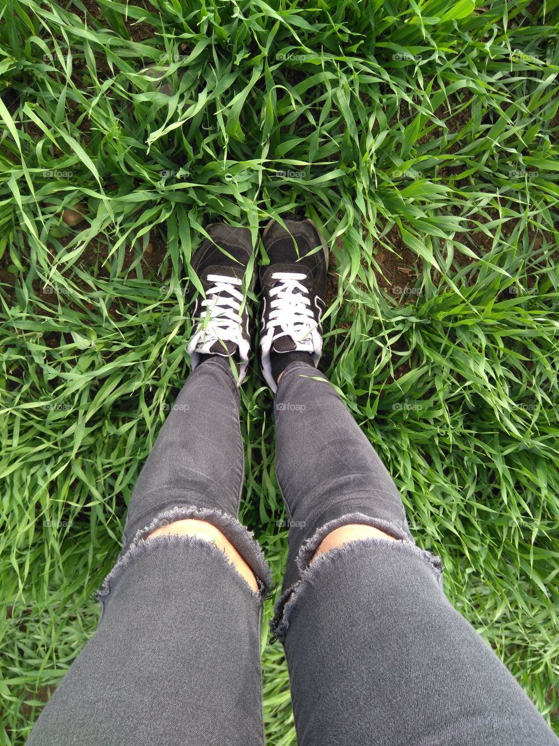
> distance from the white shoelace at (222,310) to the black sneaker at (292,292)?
Approx. 4.0 inches
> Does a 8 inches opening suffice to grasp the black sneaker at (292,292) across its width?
Yes
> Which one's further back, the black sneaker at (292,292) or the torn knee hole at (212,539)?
The black sneaker
